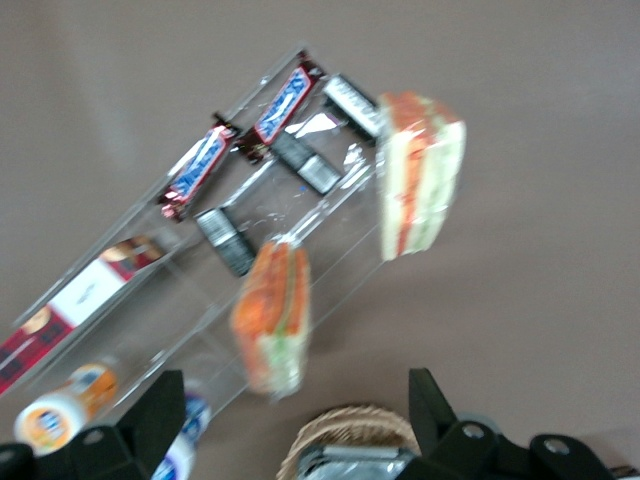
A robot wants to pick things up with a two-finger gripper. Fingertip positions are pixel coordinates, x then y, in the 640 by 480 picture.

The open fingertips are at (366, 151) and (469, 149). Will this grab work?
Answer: Yes

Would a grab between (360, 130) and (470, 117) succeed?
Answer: Yes

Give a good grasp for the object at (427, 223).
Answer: [[371, 178], [465, 167]]

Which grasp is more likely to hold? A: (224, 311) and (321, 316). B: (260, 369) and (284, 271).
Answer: A

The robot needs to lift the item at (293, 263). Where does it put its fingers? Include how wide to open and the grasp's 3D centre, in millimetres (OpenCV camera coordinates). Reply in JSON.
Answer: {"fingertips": [[220, 328], [328, 326]], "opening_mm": 84, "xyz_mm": [-39, 68, 300]}

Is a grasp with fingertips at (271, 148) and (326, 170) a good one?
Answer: No

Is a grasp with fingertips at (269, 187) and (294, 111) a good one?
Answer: Yes

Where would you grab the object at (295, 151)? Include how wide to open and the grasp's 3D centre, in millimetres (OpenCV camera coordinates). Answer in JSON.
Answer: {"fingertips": [[288, 184], [322, 145]], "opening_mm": 53, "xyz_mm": [-19, -78, 398]}

